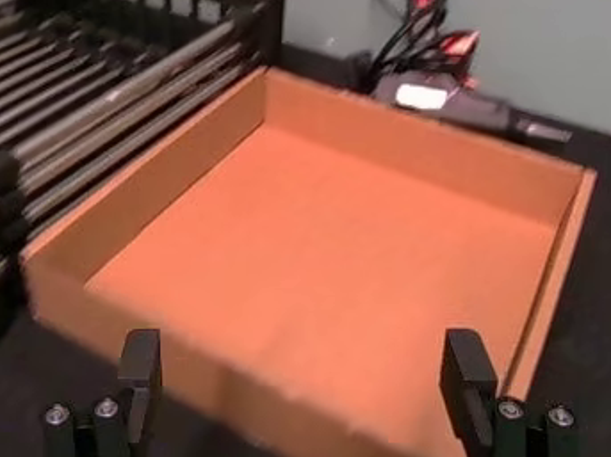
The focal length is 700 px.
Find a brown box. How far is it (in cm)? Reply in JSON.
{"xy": [303, 237], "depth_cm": 36.9}
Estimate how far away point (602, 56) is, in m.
0.448
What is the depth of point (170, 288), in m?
0.333
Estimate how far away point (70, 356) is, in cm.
30.0
